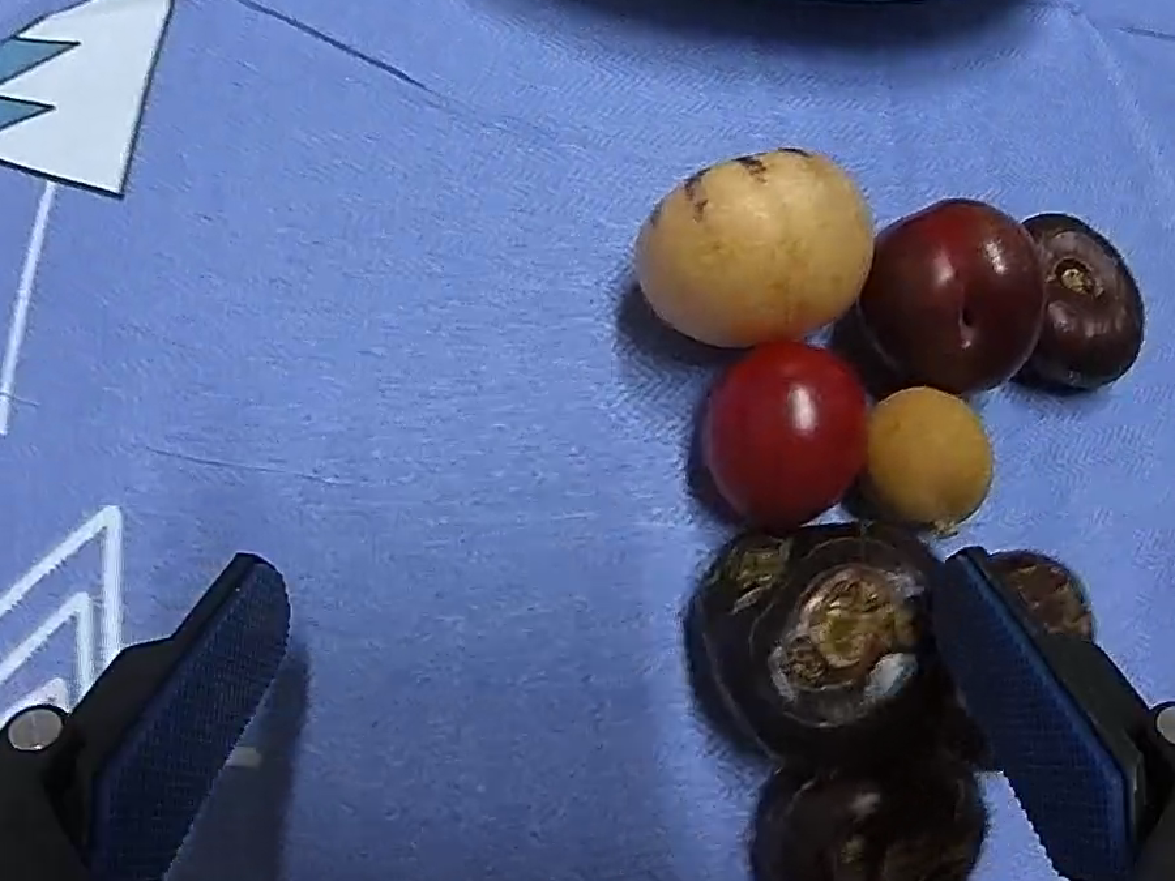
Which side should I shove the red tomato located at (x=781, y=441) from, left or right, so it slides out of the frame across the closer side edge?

Left

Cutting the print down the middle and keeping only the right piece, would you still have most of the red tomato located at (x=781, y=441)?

Yes

